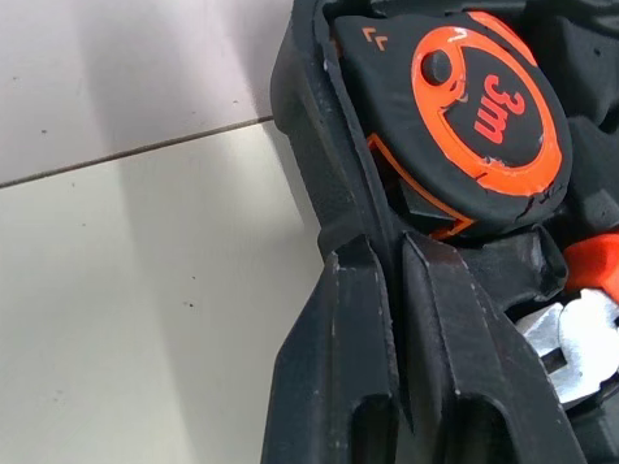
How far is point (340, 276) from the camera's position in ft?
0.259

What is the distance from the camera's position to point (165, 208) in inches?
4.97

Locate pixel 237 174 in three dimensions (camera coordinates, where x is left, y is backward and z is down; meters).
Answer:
(0.018, -0.133, -0.015)

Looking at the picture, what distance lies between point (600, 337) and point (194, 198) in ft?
0.330

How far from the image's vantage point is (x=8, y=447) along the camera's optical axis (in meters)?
0.106

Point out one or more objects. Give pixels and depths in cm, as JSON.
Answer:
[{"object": "tape measure", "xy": [476, 128], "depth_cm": 10.9}]

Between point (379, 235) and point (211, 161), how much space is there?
2.35 inches

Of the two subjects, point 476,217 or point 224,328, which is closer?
point 476,217

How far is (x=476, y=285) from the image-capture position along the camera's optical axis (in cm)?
7.3

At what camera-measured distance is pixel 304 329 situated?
69 mm

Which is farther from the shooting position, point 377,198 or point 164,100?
point 164,100

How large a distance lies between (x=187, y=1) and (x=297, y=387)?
118 millimetres

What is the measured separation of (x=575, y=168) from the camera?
12.5cm

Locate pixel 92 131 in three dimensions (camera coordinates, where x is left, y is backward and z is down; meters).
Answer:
(0.051, -0.124, -0.024)

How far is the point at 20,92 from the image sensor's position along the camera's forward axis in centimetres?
12.2

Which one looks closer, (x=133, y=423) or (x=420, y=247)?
(x=420, y=247)

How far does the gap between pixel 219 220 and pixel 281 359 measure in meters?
0.068

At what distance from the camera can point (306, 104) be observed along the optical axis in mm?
105
